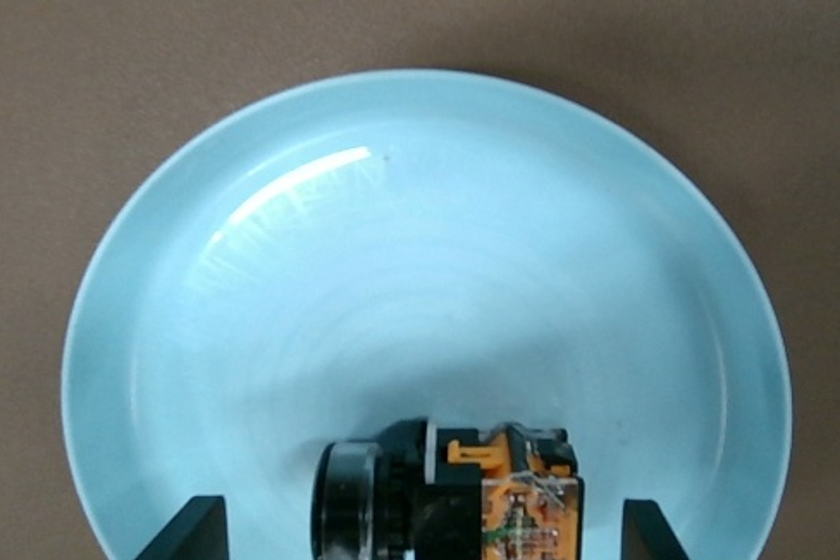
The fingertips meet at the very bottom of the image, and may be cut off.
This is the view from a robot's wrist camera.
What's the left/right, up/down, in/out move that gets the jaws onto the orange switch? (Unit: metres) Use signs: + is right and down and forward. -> [+0.013, -0.004, -0.003]
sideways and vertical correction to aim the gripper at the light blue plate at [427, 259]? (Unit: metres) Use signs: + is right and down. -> [+0.000, -0.067]
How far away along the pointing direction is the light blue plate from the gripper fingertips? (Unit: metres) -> 0.016
